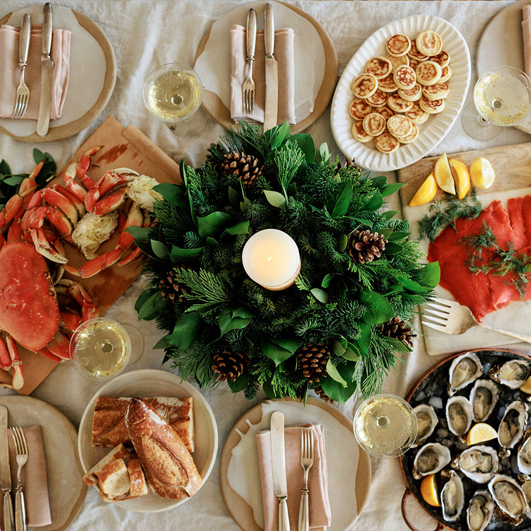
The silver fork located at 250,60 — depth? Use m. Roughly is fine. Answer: 1.10 metres
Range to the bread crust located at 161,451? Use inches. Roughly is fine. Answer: 40 inches
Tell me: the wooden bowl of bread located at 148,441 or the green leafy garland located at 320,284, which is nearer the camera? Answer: the green leafy garland
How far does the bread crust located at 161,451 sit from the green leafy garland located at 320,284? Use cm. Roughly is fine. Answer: 42 centimetres
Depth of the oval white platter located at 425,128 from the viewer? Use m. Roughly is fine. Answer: 1.09 metres
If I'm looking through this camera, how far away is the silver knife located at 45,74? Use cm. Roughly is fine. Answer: 111 centimetres
